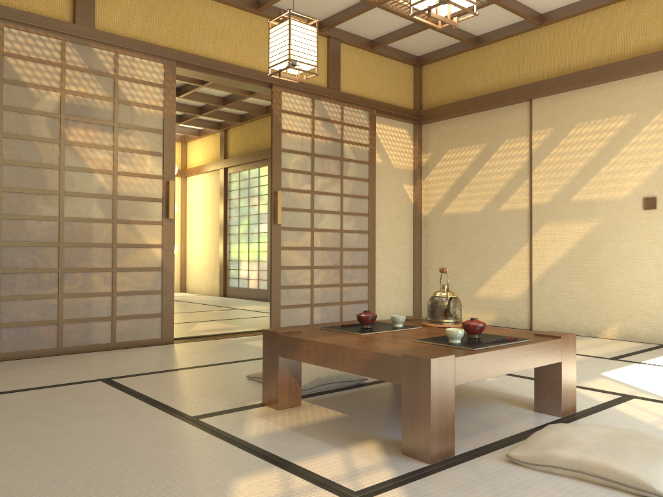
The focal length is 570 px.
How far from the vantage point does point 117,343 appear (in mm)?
4272

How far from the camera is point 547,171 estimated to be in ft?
17.8

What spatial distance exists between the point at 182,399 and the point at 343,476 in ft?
4.00

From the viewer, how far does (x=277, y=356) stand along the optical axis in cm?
257

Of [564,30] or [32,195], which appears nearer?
[32,195]

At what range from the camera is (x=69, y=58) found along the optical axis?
4.08 m

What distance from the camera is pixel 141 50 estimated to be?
4.39 meters

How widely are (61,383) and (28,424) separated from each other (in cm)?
78

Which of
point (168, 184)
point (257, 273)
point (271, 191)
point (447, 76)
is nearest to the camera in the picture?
point (168, 184)

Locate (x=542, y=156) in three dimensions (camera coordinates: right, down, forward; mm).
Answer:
(2013, -878, 5466)

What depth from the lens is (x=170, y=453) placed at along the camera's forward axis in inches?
78.5

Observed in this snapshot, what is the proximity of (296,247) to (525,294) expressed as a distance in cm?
228

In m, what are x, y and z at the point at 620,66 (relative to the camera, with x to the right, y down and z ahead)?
(2.45, -1.54, 4.86)

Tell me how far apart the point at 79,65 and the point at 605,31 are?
14.2 ft

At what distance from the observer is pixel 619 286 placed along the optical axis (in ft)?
16.1

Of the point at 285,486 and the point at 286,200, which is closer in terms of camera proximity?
the point at 285,486

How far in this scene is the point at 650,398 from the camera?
2817 millimetres

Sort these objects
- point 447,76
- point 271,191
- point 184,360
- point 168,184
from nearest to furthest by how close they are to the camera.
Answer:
point 184,360 < point 168,184 < point 271,191 < point 447,76

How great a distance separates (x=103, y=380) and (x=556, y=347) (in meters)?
2.35

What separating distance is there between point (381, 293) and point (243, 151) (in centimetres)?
438

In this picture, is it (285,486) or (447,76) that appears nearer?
(285,486)

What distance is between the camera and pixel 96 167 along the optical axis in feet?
13.8

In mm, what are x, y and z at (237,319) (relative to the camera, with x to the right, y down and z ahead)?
(-1033, 778, 6299)
